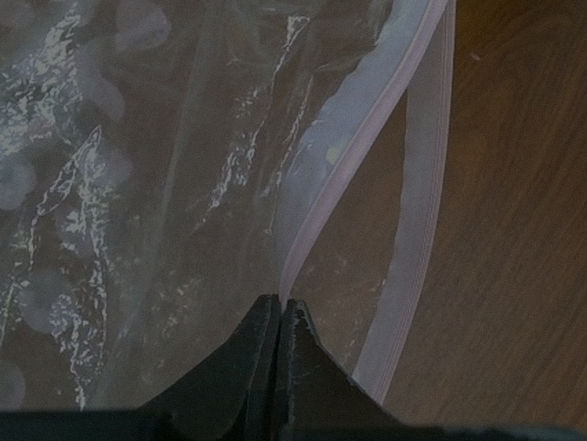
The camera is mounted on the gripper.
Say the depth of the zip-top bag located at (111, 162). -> approximately 32.2 centimeters
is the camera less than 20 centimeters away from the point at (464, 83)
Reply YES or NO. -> NO
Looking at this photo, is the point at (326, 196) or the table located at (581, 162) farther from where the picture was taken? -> the table located at (581, 162)
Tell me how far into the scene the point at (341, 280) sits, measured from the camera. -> approximately 31.8 centimeters
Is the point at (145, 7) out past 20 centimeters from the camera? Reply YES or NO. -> YES
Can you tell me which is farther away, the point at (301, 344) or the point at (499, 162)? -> the point at (499, 162)
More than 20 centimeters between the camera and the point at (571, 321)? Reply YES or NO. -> YES
